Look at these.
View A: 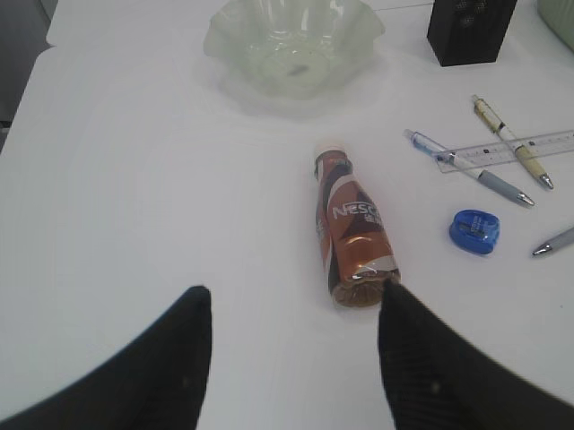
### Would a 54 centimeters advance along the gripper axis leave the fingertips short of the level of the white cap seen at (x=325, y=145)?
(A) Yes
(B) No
(B)

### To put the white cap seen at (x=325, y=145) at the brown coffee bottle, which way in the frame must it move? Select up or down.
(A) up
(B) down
(B)

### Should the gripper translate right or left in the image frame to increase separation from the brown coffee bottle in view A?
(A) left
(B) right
(A)

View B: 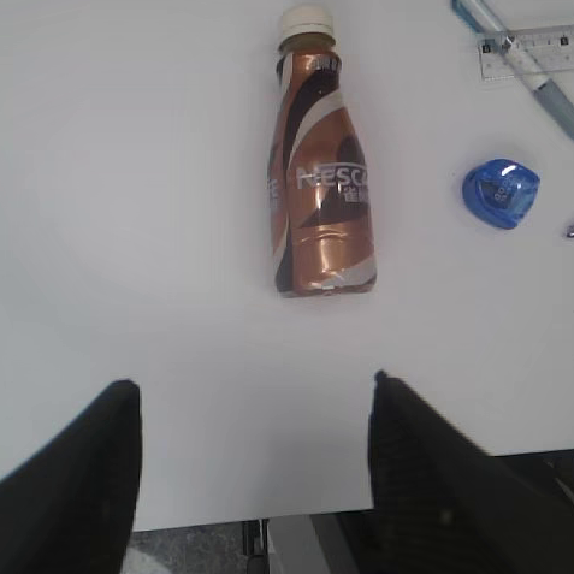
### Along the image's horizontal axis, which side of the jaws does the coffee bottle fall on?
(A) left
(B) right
(B)

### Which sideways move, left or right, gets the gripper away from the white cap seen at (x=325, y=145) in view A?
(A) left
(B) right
(A)

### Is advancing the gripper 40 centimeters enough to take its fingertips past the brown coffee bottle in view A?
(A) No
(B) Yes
(B)

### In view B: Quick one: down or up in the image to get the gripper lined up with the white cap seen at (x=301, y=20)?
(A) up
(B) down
(A)

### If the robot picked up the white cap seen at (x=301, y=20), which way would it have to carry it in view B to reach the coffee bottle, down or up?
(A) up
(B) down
(B)

